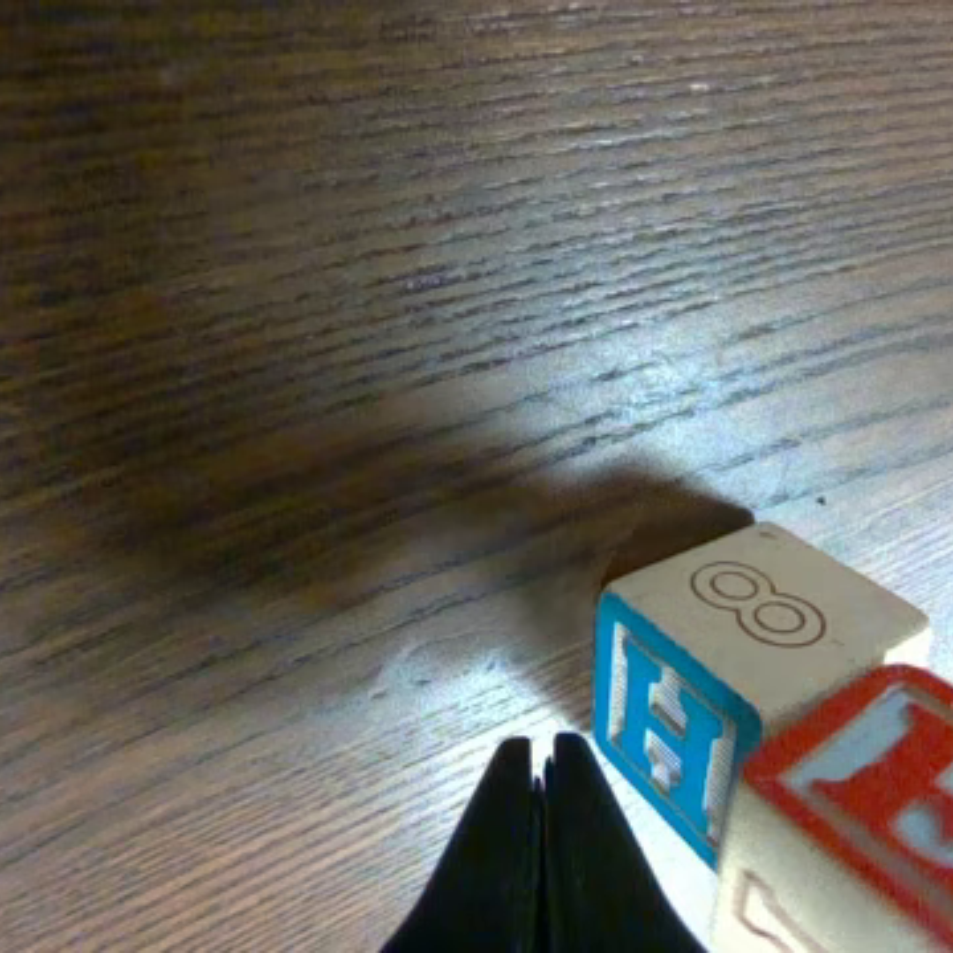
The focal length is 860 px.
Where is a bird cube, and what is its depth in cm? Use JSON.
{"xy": [739, 626], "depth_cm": 10.8}
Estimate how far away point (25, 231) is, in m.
0.065
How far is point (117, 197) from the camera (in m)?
0.068
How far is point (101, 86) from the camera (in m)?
0.064
